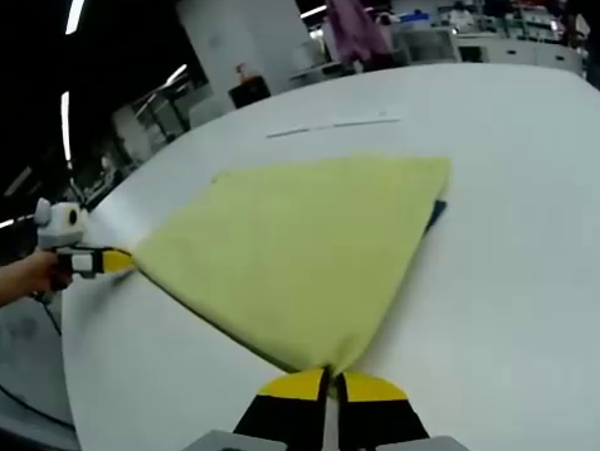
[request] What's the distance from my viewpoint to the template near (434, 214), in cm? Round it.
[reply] 17 centimetres
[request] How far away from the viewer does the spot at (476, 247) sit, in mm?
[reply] 136 millimetres
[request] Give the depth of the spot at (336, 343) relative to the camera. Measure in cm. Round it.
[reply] 12 centimetres
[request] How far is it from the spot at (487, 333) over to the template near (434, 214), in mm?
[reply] 96 millimetres
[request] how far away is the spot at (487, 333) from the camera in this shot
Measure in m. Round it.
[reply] 0.10 metres
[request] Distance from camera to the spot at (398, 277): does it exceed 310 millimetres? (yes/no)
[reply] no
